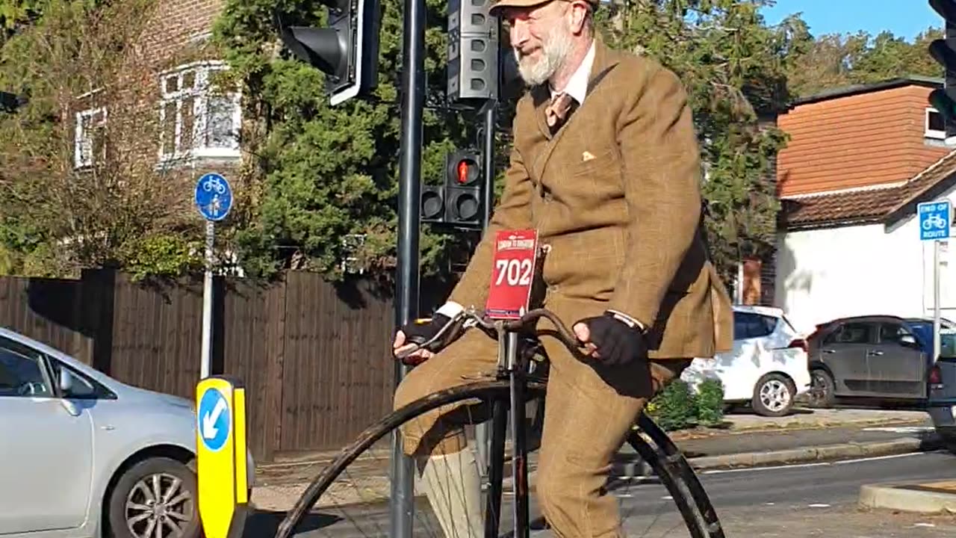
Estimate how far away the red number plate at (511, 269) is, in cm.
475.0
